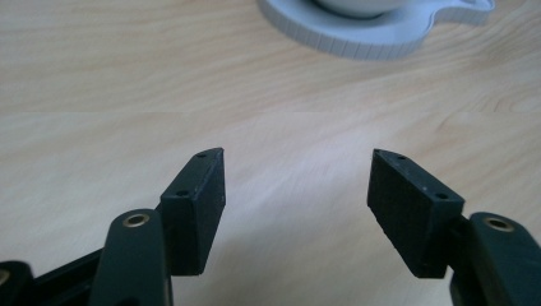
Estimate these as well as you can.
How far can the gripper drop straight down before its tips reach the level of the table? 3.7 centimetres
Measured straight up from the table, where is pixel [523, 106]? 0.0 centimetres
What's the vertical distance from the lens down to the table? 13.2 centimetres
